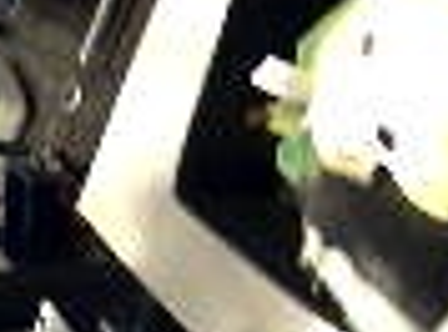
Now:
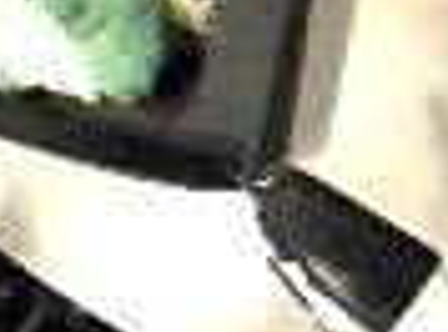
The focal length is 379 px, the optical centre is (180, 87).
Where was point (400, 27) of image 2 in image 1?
out of view
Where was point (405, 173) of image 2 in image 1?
out of view
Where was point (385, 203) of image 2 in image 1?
out of view
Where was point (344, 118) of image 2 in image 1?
out of view
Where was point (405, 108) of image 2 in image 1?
out of view
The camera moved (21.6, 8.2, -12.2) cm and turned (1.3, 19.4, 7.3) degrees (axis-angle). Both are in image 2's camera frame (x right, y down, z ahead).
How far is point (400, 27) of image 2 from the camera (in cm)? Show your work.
In image 1: out of view, so can't triangulate
Depth by eye ≈ 29.8 cm
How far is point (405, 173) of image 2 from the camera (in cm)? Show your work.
In image 1: out of view, so can't triangulate
Depth by eye ≈ 27.9 cm
